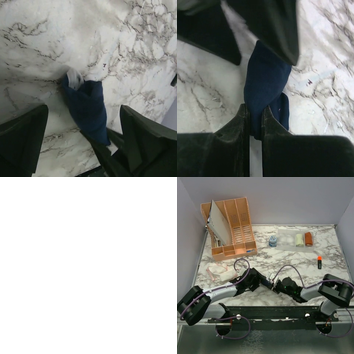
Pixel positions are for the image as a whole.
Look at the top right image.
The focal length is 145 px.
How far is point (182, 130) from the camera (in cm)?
15.4
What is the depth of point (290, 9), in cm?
9.5
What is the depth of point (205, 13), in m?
0.14
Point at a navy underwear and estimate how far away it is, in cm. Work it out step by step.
Location: (265, 79)
Edges: (243, 89), (281, 91)
Size in the image = sqrt((281 - 243)^2 + (91 - 89)^2) = 38 px
True size ≈ 3.7 cm
Distance = focal length * true size / size in the image = 145 * 3.7 / 38 = 14.1 cm
